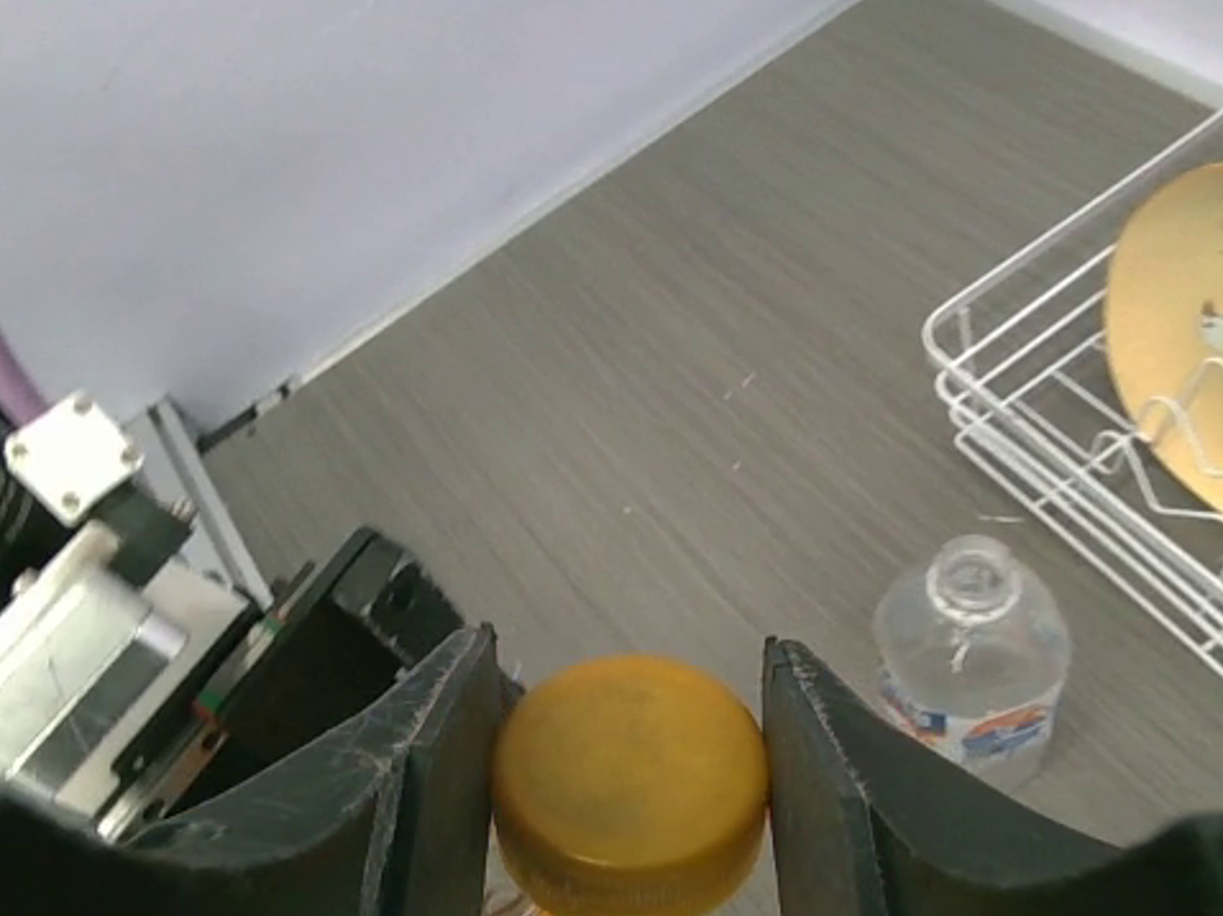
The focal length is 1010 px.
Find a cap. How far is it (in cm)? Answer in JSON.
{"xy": [630, 771], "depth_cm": 13.1}
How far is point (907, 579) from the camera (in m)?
0.39
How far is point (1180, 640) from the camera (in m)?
0.50
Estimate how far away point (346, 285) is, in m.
0.80
